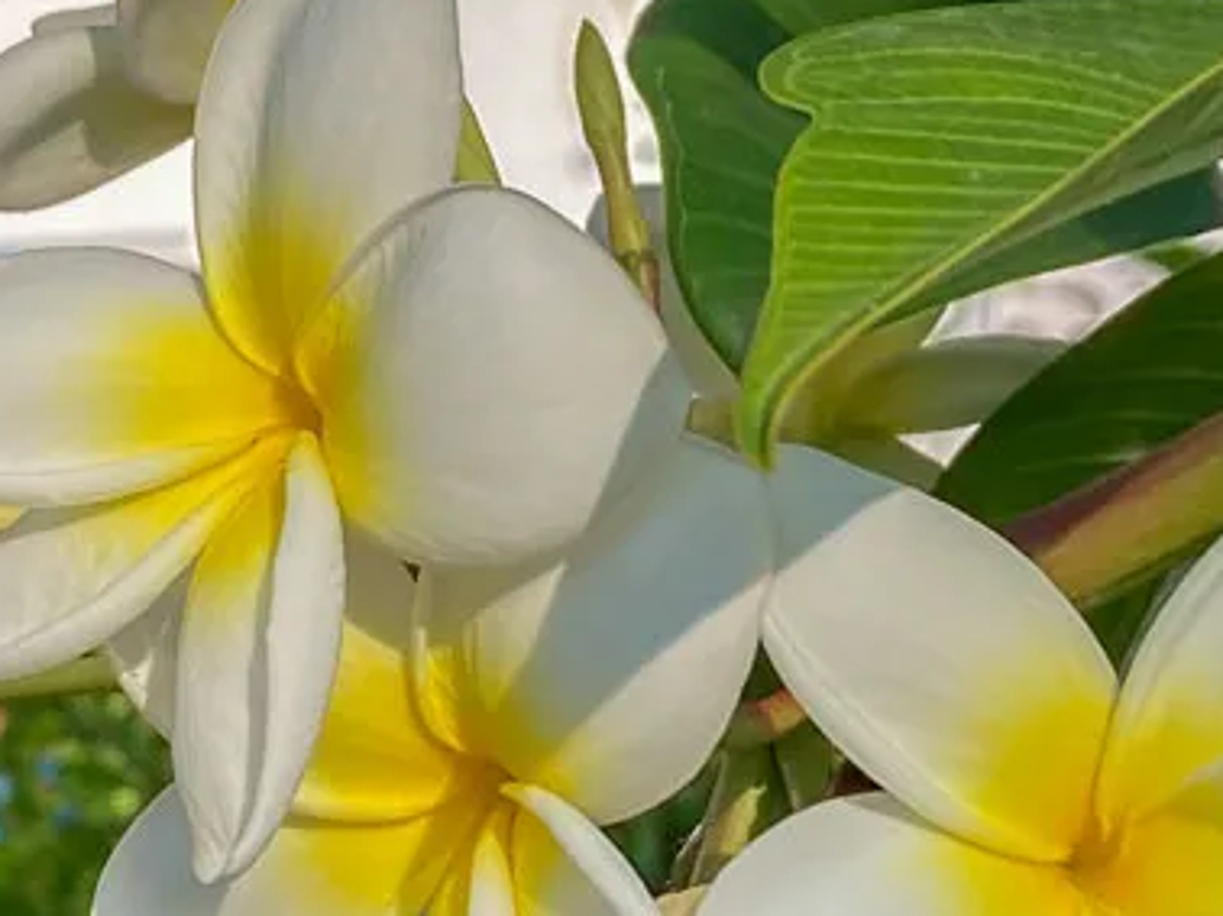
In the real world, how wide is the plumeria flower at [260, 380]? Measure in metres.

Close to 0.084 metres.

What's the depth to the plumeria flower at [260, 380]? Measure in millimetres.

Estimated at 597 millimetres.

